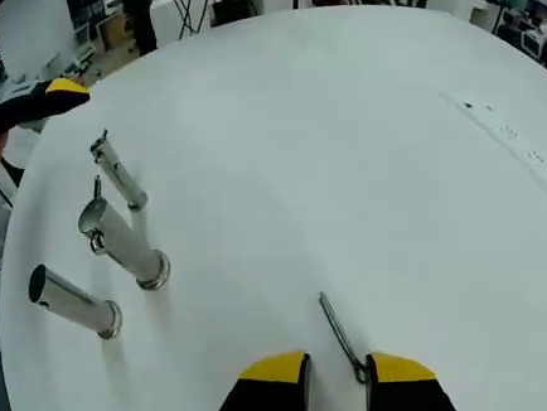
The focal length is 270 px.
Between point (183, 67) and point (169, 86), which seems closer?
point (169, 86)

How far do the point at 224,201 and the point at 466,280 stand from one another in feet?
0.531

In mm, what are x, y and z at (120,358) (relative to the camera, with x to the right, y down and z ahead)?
(-100, 87, 124)

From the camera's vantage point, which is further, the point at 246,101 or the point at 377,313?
the point at 246,101

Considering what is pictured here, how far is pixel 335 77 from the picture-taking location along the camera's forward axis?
0.264 m

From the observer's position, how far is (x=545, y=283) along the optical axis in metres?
0.104

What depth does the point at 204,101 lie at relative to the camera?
0.264 m

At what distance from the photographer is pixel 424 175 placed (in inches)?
6.68

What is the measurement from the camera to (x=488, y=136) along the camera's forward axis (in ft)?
0.628

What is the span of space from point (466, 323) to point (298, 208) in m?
0.123

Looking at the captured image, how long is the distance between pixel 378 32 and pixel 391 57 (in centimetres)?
12.7

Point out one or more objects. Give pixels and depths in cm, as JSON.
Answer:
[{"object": "loose cotter pin", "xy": [339, 332], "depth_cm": 11.9}]

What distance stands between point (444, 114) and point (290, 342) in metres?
0.245

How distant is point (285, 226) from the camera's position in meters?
0.160

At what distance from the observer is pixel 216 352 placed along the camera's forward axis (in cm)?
12.2

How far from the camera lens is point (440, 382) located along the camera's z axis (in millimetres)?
92

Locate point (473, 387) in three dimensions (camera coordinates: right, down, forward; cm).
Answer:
(10.0, 9.5, 8.5)

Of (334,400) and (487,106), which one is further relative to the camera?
(487,106)
